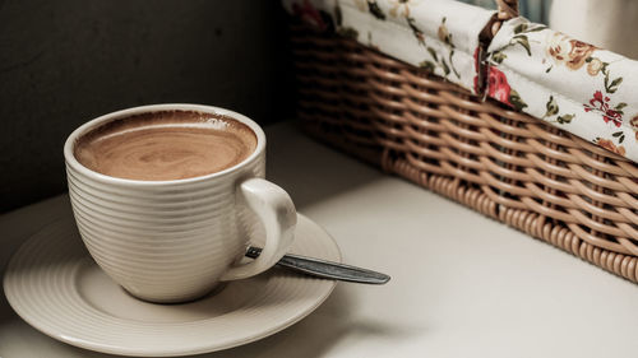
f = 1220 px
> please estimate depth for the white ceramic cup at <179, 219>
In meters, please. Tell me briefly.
Roughly 0.529 m.
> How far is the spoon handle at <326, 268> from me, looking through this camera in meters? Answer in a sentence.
The camera is 0.579 m from the spoon handle at <326, 268>.
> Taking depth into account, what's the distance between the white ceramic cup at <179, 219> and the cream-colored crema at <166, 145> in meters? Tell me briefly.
About 0.060 m, straight-line.
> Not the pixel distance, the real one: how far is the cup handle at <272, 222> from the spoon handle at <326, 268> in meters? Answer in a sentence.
The distance is about 0.054 m.
